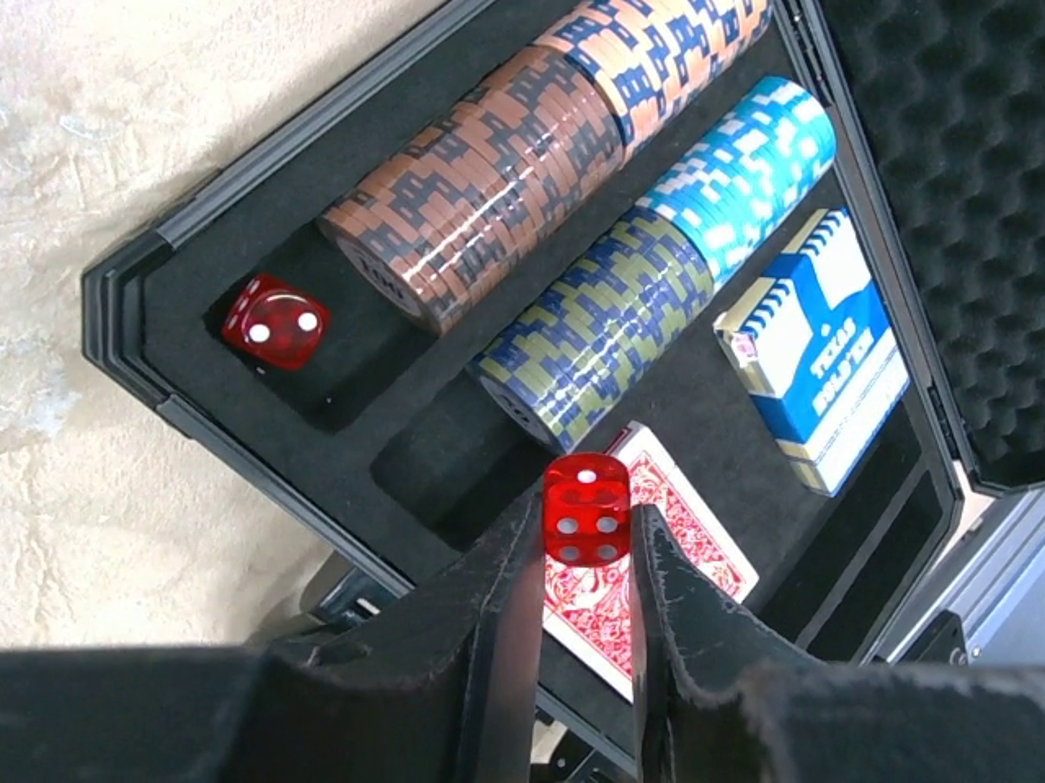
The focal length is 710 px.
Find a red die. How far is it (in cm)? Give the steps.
Location: (276, 318)
Endpoints: (235, 301), (316, 345)
Apparent size = √((316 − 235)² + (345 − 301)²) = 92 px
Actual size ≈ 2.0 cm
Distance = focal length × actual size ÷ apparent size = 710 × 2.0 ÷ 92 = 15.4 cm
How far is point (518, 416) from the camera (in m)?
0.202
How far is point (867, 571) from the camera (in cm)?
36.1
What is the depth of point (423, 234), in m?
0.156
